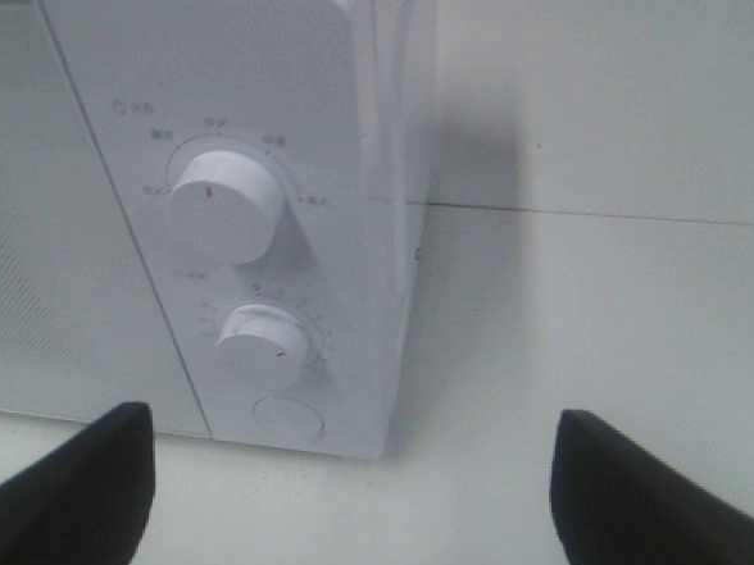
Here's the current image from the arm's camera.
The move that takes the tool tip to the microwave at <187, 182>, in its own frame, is 5.2 cm left, 2.9 cm up and 10.2 cm forward.
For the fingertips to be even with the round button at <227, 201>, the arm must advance 10.2 cm.
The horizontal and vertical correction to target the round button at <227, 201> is 4.0 cm left and 2.3 cm up.
